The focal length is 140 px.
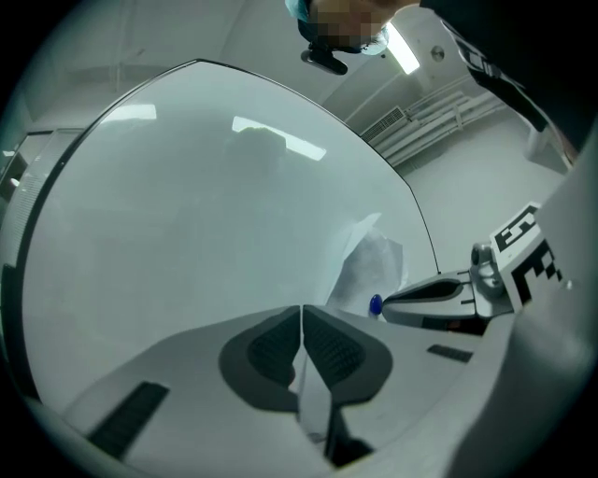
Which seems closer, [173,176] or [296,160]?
[173,176]

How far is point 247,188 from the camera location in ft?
0.437

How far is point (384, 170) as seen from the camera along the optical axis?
1.409ft

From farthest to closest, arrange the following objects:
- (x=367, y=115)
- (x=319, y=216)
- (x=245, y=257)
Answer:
(x=367, y=115) > (x=319, y=216) > (x=245, y=257)

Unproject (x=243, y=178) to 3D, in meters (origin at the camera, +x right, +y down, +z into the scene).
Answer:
(-0.058, -0.060, 0.134)

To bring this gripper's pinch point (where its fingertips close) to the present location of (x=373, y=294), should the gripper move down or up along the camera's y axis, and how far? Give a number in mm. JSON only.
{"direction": "down", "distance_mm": 28}

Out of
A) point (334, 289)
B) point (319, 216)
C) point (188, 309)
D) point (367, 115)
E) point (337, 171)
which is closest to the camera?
point (188, 309)

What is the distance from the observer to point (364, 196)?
0.849 feet

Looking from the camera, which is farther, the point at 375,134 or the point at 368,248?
the point at 375,134

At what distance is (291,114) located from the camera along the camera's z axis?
0.775 feet

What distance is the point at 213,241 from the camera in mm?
102

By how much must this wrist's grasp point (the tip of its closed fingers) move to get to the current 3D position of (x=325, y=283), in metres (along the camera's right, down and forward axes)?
(0.019, -0.004, 0.033)

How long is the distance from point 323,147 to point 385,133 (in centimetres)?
210.0

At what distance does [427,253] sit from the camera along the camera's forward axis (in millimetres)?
428

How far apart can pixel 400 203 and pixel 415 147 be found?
1.989 m

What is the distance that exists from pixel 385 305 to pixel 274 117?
337mm

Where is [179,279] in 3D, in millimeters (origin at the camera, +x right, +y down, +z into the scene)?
(-86, 30, 81)

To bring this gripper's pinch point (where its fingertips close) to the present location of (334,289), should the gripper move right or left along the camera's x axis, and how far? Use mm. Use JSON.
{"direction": "right", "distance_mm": 30}

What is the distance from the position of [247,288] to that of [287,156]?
0.174 metres

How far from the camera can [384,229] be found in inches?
10.21

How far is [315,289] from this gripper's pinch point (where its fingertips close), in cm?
2.6

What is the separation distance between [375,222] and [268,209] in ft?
0.662

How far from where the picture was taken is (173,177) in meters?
0.096

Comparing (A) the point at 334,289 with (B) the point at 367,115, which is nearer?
(A) the point at 334,289

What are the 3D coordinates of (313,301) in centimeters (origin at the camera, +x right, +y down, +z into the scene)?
(1.3, 6.3, 13.0)

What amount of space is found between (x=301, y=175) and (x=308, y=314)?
0.165m

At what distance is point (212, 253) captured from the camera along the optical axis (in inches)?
3.90
